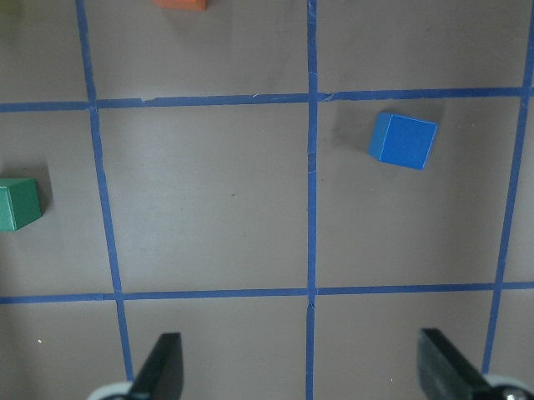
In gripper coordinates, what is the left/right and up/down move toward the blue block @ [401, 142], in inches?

4.8 in to the right, 3.5 in up

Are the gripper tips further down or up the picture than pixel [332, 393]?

up

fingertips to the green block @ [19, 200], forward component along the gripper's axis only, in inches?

10.6 in

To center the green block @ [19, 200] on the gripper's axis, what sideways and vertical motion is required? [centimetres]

28.7 cm to the left, 2.8 cm up

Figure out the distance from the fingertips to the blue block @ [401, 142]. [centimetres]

28.9 cm

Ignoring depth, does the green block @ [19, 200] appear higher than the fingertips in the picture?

yes

